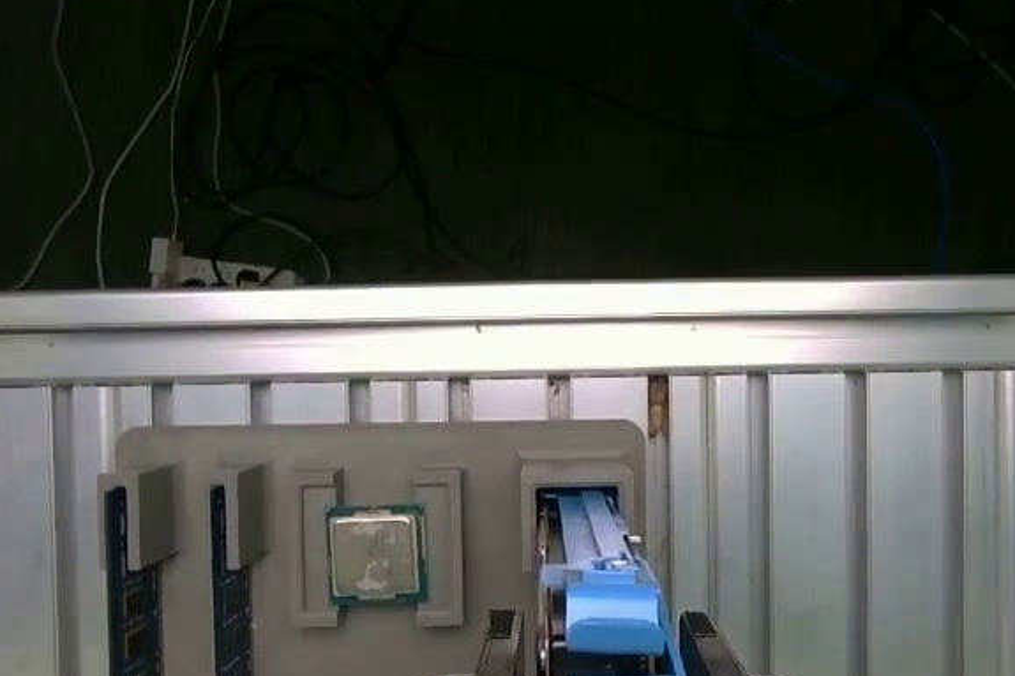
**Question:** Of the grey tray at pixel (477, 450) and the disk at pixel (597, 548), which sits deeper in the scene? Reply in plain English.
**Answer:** Of the grey tray at pixel (477, 450) and the disk at pixel (597, 548), the one farther from the camera is the grey tray.

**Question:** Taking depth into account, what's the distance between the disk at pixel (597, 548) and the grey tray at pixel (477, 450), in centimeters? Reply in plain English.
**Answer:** Taking depth into account, the disk at pixel (597, 548) and the grey tray at pixel (477, 450) are 11.2 centimeters apart.

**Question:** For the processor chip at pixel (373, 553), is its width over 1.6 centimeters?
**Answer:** Yes

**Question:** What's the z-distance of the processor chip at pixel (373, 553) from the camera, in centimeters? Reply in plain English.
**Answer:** From the viewpoint of this photo, the processor chip at pixel (373, 553) is 25.7 centimeters away.

